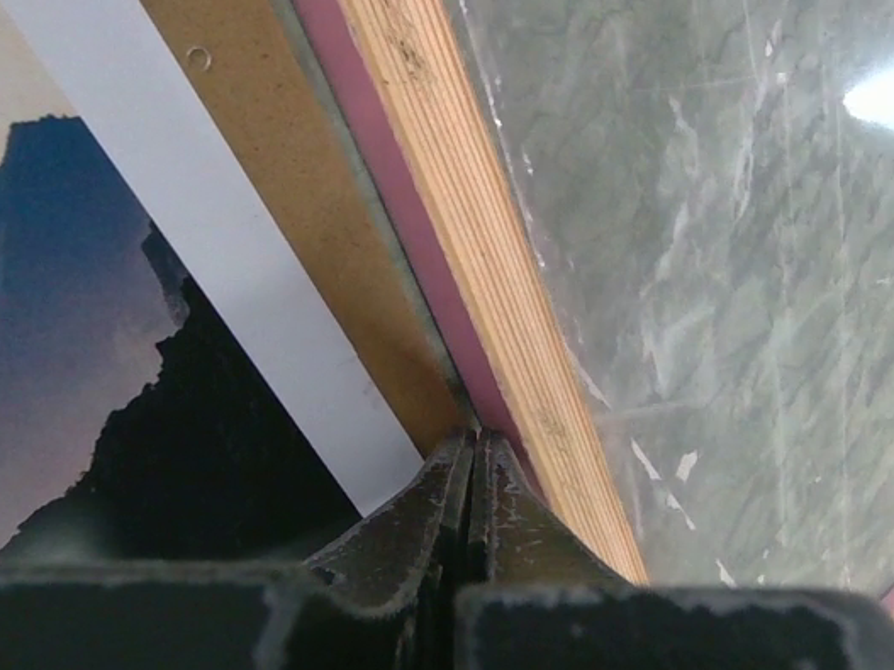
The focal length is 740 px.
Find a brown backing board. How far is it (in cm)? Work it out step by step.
Pixel: (241, 111)
Edges: (263, 200), (346, 149)
Apparent span = √((346 - 263)² + (200 - 149)²) = 97 px
Physical span ≈ 1.6 cm
Depth = focal length · physical span / apparent span = 740 · 1.6 / 97 = 12.2 cm
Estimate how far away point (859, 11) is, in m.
0.184
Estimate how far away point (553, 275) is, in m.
0.158
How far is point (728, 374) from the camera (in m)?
0.195
